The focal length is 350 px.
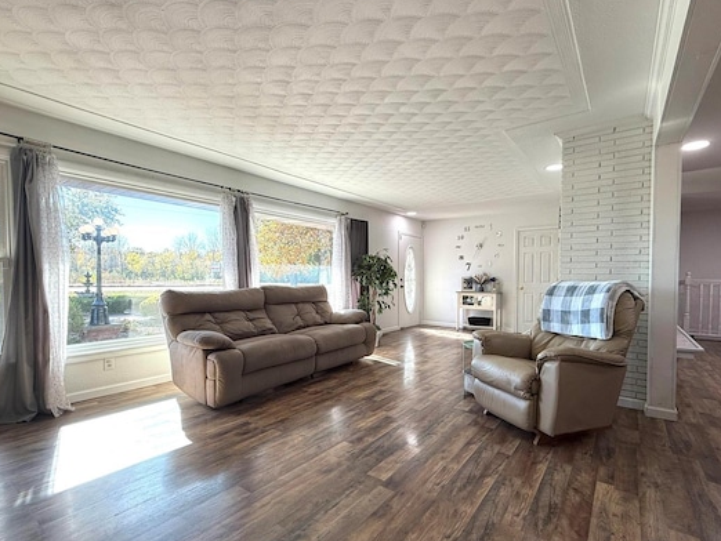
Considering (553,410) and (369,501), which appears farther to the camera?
(553,410)

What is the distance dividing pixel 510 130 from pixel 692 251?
547 cm

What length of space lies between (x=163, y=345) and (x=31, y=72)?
2487 mm

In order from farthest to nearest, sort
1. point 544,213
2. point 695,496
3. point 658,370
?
point 544,213, point 658,370, point 695,496

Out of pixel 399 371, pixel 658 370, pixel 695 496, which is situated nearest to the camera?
pixel 695 496

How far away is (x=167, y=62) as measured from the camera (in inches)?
91.7

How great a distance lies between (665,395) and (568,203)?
1.76 meters

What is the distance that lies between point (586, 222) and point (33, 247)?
4.61 m

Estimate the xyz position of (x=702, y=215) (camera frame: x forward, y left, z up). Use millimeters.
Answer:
(5889, -6046, 950)

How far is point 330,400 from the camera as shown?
3165mm

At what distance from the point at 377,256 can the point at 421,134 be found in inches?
133

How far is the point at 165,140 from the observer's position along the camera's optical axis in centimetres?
361

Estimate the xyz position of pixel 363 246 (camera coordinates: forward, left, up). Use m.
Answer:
(6.30, -0.09, 0.41)

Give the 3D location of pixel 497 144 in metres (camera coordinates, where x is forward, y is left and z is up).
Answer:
(3.46, -1.37, 1.23)

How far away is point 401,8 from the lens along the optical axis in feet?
5.91

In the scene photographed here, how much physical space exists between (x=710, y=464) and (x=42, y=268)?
4.87 m

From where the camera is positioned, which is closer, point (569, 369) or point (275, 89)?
point (569, 369)

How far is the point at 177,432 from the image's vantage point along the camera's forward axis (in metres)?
2.59

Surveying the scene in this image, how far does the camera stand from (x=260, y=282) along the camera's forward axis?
4900mm

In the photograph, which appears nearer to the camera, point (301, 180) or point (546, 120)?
point (546, 120)

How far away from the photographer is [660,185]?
2.58m

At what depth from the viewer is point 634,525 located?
1435mm

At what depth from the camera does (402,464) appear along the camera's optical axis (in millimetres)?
2033
